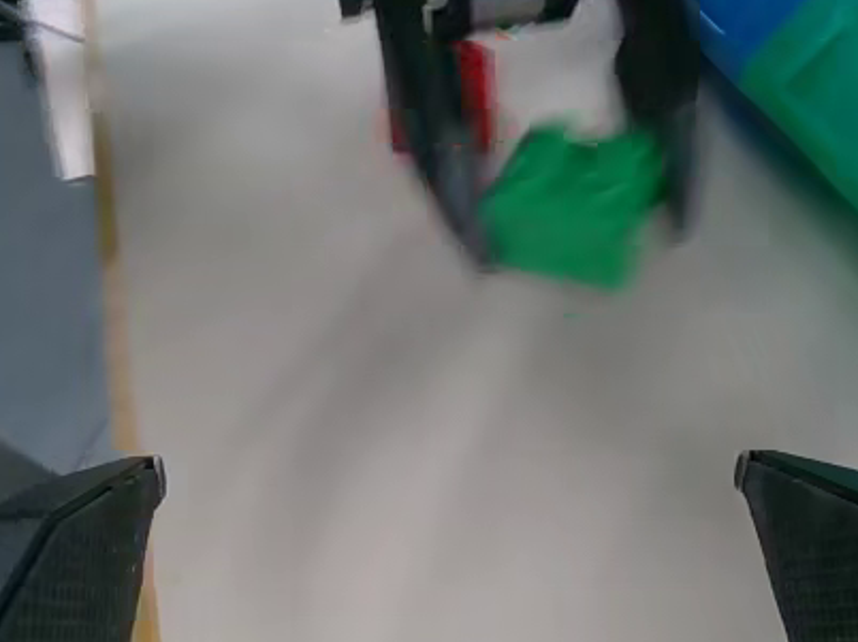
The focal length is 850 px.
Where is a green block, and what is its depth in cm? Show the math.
Pixel: (566, 207)
Edges: (494, 184), (644, 215)
Span in pixels = √((644 - 494)² + (215 - 184)²) = 153 px
Physical span ≈ 3.6 cm
Depth = focal length · physical span / span in pixels = 850 · 3.6 / 153 = 20.0 cm
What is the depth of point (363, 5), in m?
0.201
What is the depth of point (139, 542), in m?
0.098
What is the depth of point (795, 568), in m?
0.091
